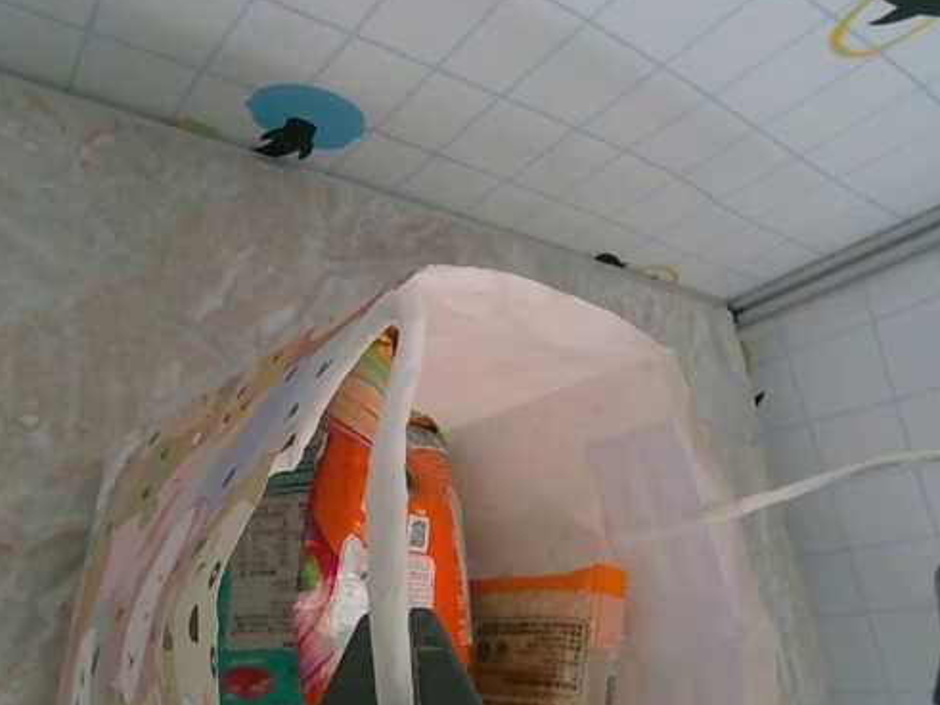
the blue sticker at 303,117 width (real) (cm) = 7.9
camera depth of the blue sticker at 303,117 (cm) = 54.1
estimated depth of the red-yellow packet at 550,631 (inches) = 11.1
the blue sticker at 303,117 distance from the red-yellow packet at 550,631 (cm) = 40.6
